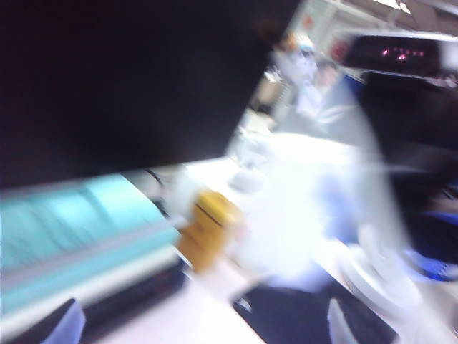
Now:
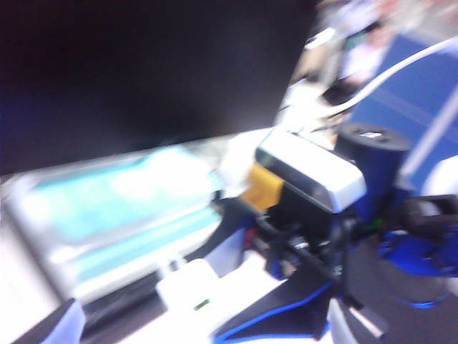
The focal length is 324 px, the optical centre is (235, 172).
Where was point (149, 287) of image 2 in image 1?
hidden
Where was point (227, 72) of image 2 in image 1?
[181, 104]
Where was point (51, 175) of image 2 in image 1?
out of view
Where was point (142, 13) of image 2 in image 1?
[96, 45]
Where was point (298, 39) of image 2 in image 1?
[252, 76]
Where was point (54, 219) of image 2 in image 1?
out of view
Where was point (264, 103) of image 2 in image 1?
[218, 133]
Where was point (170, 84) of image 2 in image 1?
[123, 113]
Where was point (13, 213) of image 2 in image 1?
out of view
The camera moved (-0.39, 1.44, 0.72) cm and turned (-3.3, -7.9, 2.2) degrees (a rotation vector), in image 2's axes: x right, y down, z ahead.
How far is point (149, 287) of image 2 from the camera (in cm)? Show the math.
In image 1: hidden, so can't triangulate
Depth ≈ 39.2 cm
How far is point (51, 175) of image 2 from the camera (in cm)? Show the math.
In image 1: out of view, so can't triangulate
Depth ≈ 41.5 cm
